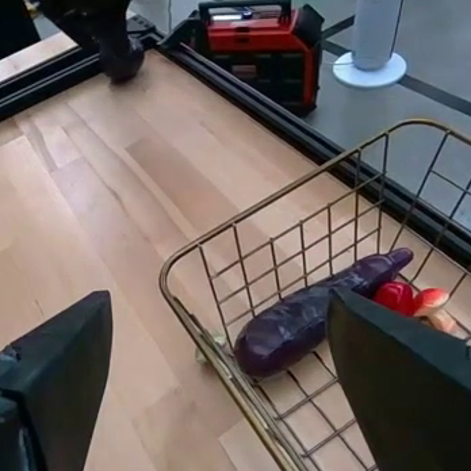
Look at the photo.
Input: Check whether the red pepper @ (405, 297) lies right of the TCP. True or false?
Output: True
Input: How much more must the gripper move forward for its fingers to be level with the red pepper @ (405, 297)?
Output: 8.0 inches
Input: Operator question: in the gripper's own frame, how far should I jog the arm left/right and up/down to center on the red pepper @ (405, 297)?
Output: 6.5 inches right, then 4.0 inches down
